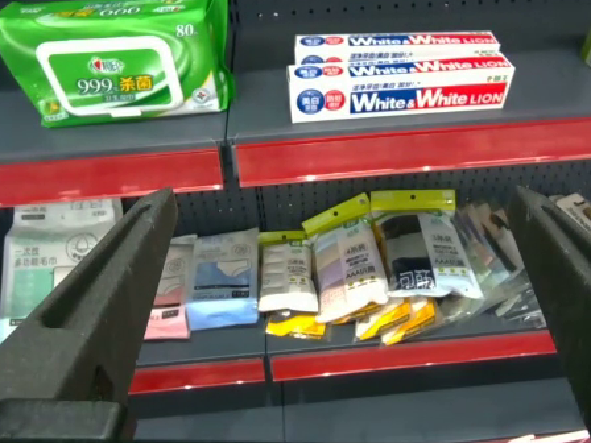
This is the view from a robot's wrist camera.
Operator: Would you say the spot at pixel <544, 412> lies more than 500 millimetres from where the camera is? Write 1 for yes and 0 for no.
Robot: 1
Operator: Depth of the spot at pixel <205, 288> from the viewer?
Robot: 75.3 centimetres
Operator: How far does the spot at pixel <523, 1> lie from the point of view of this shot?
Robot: 62.3 centimetres
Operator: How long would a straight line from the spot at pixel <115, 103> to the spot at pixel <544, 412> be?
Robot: 108.9 centimetres
